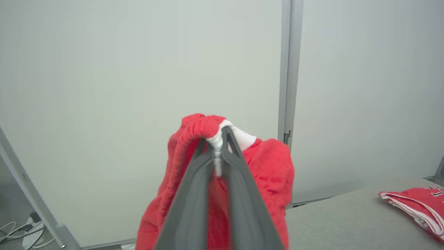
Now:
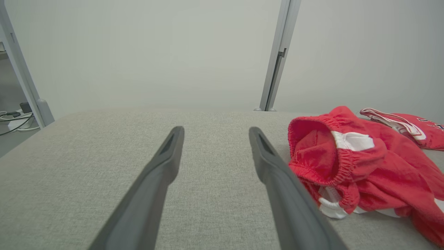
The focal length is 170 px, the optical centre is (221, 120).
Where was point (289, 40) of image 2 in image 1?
[292, 121]
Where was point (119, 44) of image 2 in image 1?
[133, 161]
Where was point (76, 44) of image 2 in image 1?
[89, 170]
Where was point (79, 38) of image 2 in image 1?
[92, 164]
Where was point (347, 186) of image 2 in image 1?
out of view
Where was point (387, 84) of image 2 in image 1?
[388, 131]
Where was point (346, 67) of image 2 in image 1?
[348, 128]
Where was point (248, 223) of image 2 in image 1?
out of view
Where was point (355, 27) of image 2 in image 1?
[348, 96]
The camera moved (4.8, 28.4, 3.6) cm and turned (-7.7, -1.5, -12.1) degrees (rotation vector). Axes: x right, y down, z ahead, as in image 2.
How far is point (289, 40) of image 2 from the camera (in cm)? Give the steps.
Same point in image 1: (292, 121)
Lens distortion: small
With the camera's turn undone = (292, 121) rotated by (7.7, 1.5, 12.1) degrees = (298, 114)
Parallax in y = 114 - 40 = 74 px
Pixels from centre = 114 - 120 = -6 px
Depth = (focal length * move down - pixels from centre * move ahead) / parallax = (170 * 28.4 - (-6) * 3.6) / 74 = (4828 - (-21.6)) / 74 = 4849.6 / 74 = 65.5 cm
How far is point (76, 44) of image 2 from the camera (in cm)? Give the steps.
Same point in image 1: (89, 170)
Lens distortion: too large to triangulate
Depth by eye ~ 61.5 cm
